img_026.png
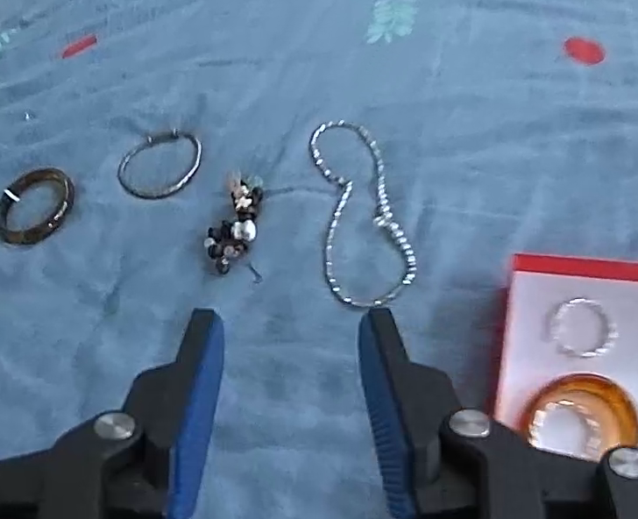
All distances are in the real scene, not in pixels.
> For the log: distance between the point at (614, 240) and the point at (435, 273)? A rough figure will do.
131mm
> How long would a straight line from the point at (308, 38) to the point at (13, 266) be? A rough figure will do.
347mm
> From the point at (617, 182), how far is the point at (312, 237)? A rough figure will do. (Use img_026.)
233mm
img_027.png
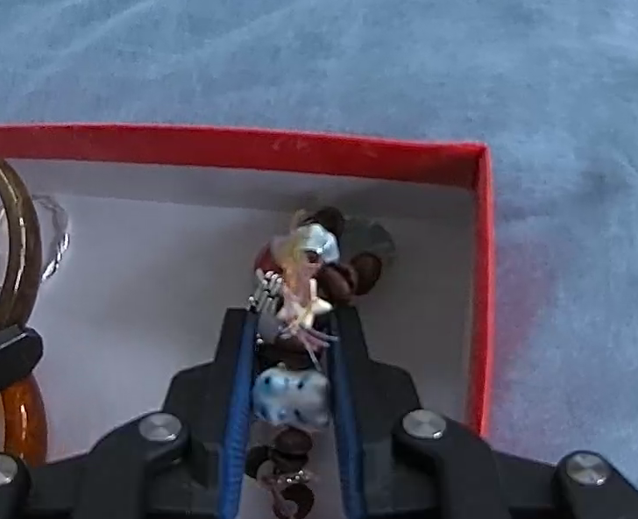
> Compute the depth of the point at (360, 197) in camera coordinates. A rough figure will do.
138mm
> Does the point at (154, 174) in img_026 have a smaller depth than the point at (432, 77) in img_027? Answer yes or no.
No
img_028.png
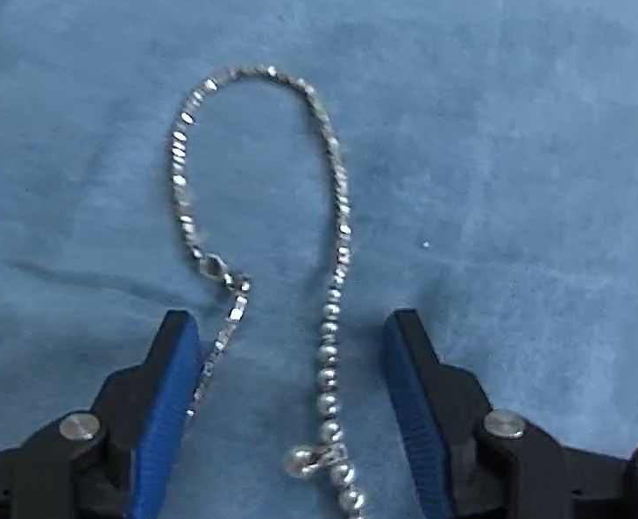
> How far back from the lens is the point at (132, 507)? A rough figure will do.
68mm
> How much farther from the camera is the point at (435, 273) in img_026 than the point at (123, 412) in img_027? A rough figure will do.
189mm
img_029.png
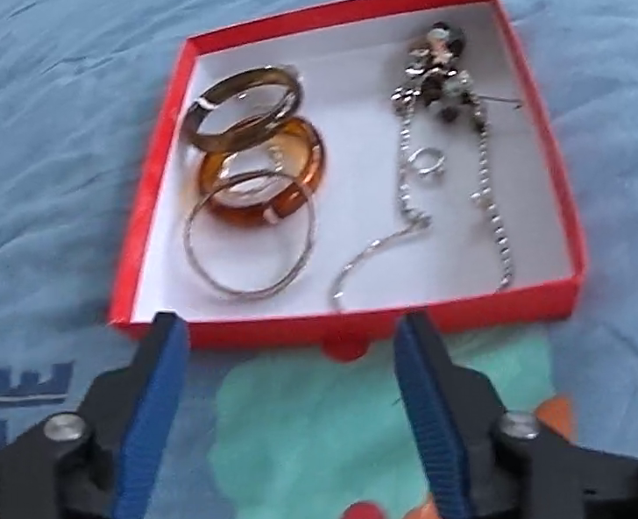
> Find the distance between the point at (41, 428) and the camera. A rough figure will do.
75mm
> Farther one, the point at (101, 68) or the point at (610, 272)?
The point at (101, 68)
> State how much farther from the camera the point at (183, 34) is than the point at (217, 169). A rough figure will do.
80mm
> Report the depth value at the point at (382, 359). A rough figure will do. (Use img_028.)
123mm
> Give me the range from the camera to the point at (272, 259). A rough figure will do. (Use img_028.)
135mm
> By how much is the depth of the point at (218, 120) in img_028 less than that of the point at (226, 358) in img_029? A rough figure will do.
95mm
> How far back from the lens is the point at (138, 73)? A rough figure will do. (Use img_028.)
160mm
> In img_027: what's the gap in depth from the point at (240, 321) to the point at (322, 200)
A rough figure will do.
25mm
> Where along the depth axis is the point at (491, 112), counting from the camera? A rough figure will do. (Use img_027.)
153mm
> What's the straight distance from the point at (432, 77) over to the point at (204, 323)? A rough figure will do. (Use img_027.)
102mm
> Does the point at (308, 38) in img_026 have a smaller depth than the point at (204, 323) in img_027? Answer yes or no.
No
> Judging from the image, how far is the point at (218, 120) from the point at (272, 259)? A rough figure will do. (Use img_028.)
47mm
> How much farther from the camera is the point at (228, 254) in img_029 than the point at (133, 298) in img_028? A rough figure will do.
146mm
